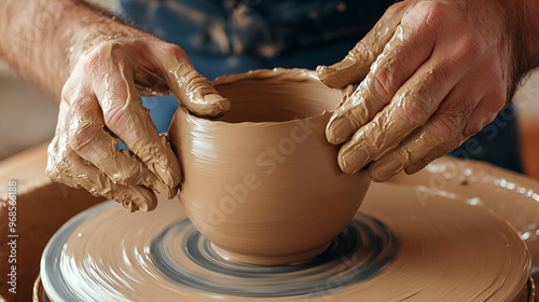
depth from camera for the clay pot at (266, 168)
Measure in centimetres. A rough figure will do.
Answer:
approx. 54 centimetres
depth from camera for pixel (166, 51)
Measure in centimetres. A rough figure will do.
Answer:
approx. 61 centimetres
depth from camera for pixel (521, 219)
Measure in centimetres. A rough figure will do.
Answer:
approx. 70 centimetres
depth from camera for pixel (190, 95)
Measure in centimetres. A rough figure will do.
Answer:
approx. 57 centimetres
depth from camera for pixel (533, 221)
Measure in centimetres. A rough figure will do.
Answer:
approx. 69 centimetres
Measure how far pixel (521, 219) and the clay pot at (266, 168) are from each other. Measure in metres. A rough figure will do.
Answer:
approx. 0.25 metres
